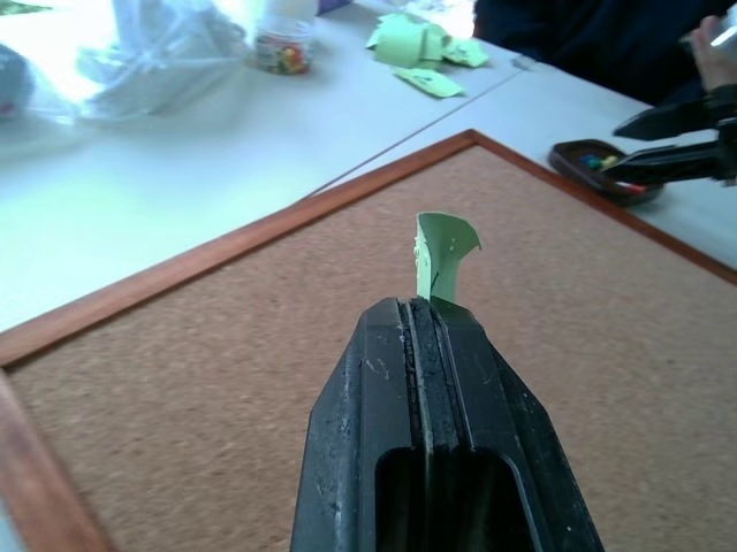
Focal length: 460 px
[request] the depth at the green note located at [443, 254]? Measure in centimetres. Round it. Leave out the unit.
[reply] 11
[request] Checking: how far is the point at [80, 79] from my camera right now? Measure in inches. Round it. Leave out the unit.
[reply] 12
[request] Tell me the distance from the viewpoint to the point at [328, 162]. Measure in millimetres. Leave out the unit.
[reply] 353
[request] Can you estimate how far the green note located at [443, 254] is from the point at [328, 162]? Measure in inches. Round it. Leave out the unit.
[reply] 10
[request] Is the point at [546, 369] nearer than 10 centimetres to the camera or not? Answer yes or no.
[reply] no
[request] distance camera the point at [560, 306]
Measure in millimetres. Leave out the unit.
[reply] 278
